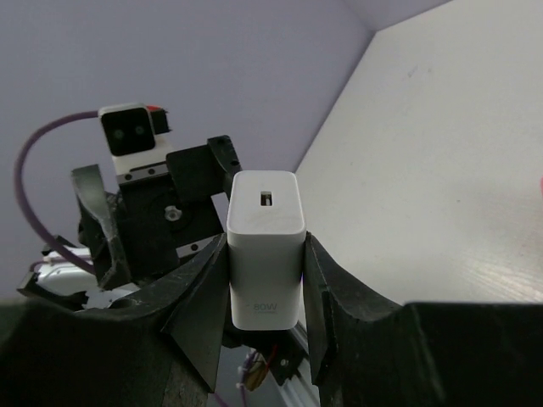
Question: If you stretched a string from the spot at (335,292) straight to the spot at (249,373), how long would it be (m)? Tell me briefly.
Answer: Around 0.606 m, point to point.

Question: At what distance from the camera does the spot at (393,234) appear (m)? Tell me briefly.
Answer: 0.505 m.

Question: The spot at (175,373) and the spot at (249,373): which is further from the camera? Tell me briefly.
Answer: The spot at (249,373).

Question: checking depth order, the spot at (467,125) or the spot at (195,183) nearer the camera? Answer in a sentence.
Answer: The spot at (195,183) is closer.

